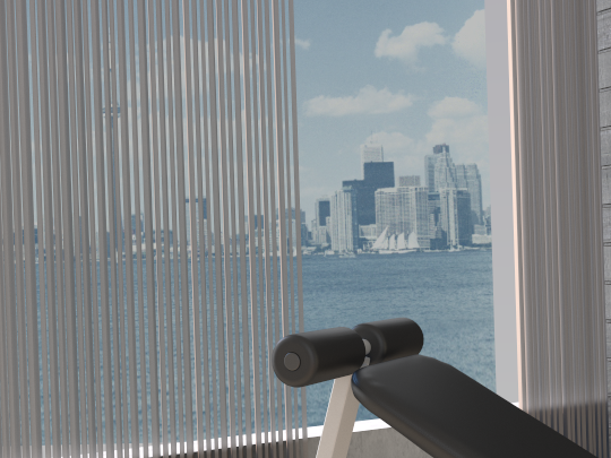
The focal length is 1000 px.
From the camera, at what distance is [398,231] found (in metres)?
32.6

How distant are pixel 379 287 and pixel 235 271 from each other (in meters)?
29.5

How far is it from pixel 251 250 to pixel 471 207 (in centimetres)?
2995

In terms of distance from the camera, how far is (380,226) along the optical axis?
32599mm

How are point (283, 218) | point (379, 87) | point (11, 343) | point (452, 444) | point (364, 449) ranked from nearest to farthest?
point (452, 444) → point (11, 343) → point (283, 218) → point (364, 449) → point (379, 87)

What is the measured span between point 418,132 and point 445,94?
4.91ft

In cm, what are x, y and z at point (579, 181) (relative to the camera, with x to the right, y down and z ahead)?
(106, -18, 398)

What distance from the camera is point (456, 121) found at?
32751 mm

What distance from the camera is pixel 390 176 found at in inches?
1286

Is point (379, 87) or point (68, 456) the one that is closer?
point (68, 456)

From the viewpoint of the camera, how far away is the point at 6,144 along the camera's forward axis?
2.85 m

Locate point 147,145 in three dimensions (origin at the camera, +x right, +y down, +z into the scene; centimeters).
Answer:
(-48, -26, 306)

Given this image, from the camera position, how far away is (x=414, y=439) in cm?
148

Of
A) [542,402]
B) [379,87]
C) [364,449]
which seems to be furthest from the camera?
[379,87]

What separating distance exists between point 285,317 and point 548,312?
3.82 ft

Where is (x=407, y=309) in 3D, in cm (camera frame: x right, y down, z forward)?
(328, 260, 3251)

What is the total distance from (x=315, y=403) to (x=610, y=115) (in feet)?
97.3

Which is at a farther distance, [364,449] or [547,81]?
[547,81]

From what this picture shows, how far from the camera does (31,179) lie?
2900 millimetres

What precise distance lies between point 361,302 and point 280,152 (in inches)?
1158

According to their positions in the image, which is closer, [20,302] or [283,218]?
[20,302]

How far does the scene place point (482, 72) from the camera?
108 feet

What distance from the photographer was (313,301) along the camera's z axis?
3251cm
